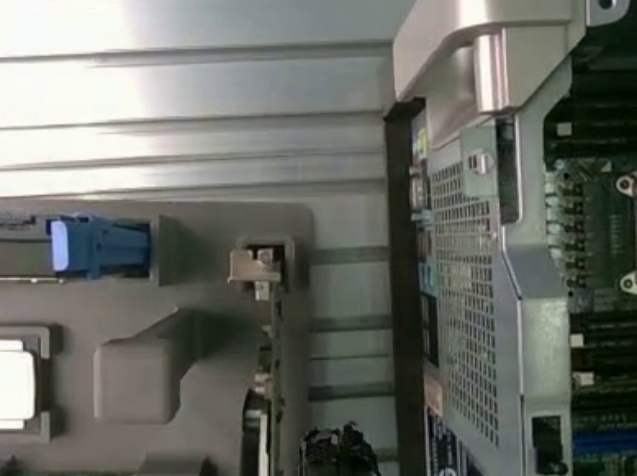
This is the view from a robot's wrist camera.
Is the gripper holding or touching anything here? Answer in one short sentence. No gripper can be clearly seen holding or touching anything in this picture.
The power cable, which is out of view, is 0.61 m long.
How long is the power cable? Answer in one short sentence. The power cable is 0.61 m long.
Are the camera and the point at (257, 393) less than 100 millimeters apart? no
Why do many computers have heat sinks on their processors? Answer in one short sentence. Heat sinks draw heat away from the processor so it doesn't overheat.
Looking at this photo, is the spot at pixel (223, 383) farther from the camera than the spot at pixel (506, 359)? yes
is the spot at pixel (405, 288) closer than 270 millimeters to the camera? no
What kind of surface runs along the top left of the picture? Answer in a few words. Ridged, shiny metal
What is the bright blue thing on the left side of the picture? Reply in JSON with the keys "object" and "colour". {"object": "plastic latch or clip", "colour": "blue"}
